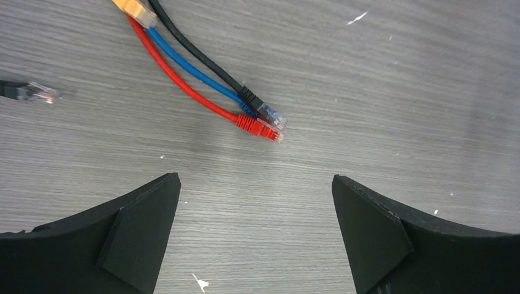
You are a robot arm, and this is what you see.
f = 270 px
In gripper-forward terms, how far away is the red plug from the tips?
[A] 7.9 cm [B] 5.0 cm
[A]
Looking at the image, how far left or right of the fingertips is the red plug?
Left 0.5 cm
